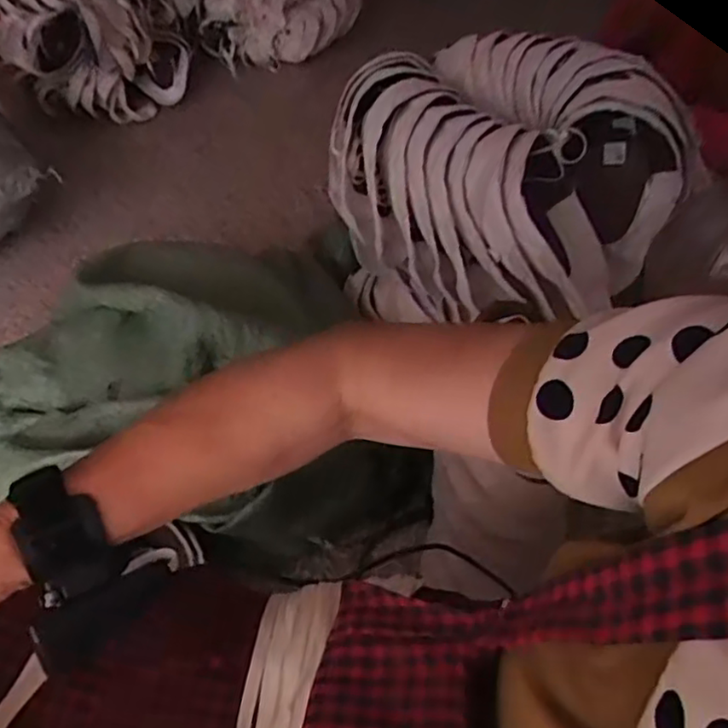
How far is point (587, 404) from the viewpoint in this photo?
0.871 feet

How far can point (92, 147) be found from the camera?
5.082 ft

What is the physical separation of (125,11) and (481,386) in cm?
150.4

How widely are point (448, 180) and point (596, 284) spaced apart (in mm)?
233

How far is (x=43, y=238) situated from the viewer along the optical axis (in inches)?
53.14

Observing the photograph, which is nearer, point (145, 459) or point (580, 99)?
point (145, 459)

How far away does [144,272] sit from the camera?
929mm

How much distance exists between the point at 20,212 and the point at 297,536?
0.890 m

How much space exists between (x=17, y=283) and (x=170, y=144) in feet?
1.658

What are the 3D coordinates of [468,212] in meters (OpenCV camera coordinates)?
(0.122, -0.177, 0.770)

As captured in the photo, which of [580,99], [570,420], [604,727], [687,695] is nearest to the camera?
[687,695]

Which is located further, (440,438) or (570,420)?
(440,438)

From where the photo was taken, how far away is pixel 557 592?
0.883 feet

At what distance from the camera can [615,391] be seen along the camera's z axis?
0.253 m

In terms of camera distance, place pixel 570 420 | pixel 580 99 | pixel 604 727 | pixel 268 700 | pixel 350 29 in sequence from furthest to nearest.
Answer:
pixel 350 29 → pixel 580 99 → pixel 268 700 → pixel 570 420 → pixel 604 727

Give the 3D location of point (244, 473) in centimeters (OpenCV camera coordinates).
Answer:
(-6.3, 5.7, 34.4)

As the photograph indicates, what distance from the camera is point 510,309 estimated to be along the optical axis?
2.602ft

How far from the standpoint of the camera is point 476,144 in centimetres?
76.8

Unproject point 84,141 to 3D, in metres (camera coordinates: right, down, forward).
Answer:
(-0.655, -0.521, 1.542)

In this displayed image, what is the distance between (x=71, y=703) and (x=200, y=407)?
0.194 metres

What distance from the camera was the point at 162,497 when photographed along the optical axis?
32.7 centimetres

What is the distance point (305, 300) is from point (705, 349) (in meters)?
0.784

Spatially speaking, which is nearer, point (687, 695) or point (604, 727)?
point (687, 695)
